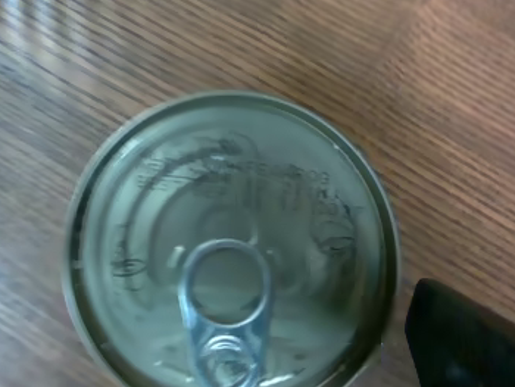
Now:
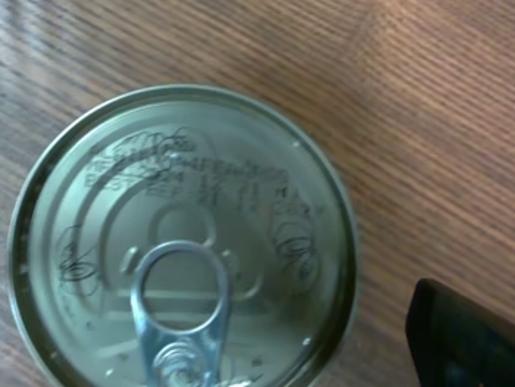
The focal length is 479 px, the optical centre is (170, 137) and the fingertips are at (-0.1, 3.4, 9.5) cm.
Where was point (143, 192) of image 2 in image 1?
[190, 193]
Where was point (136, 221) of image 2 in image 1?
[183, 220]
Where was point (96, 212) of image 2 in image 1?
[146, 211]
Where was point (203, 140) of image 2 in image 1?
[249, 144]
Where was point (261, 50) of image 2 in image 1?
[297, 58]
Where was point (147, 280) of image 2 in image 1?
[196, 276]
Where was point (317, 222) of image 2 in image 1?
[357, 223]
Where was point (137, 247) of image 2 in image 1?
[184, 245]
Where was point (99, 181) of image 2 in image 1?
[149, 182]
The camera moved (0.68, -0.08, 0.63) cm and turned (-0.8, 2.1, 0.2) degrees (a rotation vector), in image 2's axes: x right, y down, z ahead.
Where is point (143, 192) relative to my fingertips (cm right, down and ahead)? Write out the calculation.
In image 1: (190, 193)
Lens distortion: small
Corrected for the turn = (190, 193) rotated by (0.8, -2.1, -0.2) degrees = (173, 186)
Parallax in x = 173 - 143 = 30 px
Pixels from centre = 173 - 170 = 3 px
Depth = (focal length * move right - pixels from centre * move ahead) / parallax = (479 * 0.68 - 3 * 0.63) / 30 = (325.72 - 1.89) / 30 = 323.83 / 30 = 10.8 cm
Right of the camera = (x - centre x) * depth / focal length = (143 - 170) * 10.8 / 479 = -0.6 cm
Down from the camera = (y - centre y) * depth / focal length = (192 - 137) * 10.8 / 479 = 1.2 cm
From the fingertips = (right, down, depth) - fingertips = (-0.6, 1.2, 10.8) - (-0.1, 3.4, 9.5) = (-0.5, -2.2, 1.3) cm
Between the fingers? no
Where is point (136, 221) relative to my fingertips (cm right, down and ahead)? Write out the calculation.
In image 1: (183, 220)
Lens distortion: small
Corrected for the turn = (183, 220) rotated by (0.8, -2.1, -0.2) degrees = (166, 213)
Parallax in x = 166 - 136 = 30 px
Pixels from centre = 166 - 170 = -4 px
Depth = (focal length * move right - pixels from centre * move ahead) / parallax = (479 * 0.68 - (-4) * 0.63) / 30 = (325.72 - (-2.52)) / 30 = 328.24 / 30 = 10.9 cm
Right of the camera = (x - centre x) * depth / focal length = (136 - 170) * 10.9 / 479 = -0.8 cm
Down from the camera = (y - centre y) * depth / focal length = (221 - 137) * 10.9 / 479 = 1.9 cm
From the fingertips = (right, down, depth) - fingertips = (-0.8, 1.9, 10.9) - (-0.1, 3.4, 9.5) = (-0.7, -1.5, 1.4) cm
Between the fingers? no
